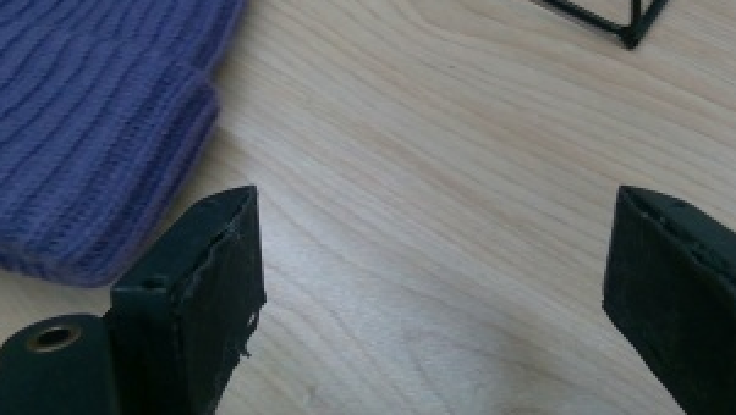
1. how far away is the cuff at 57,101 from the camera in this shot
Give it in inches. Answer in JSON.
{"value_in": 5.6}
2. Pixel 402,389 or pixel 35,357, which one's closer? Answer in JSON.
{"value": "pixel 35,357"}
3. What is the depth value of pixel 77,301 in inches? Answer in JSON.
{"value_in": 5.4}
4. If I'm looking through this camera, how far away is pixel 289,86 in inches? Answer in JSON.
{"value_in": 6.6}
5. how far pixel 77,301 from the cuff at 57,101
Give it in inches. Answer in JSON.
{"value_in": 2.1}
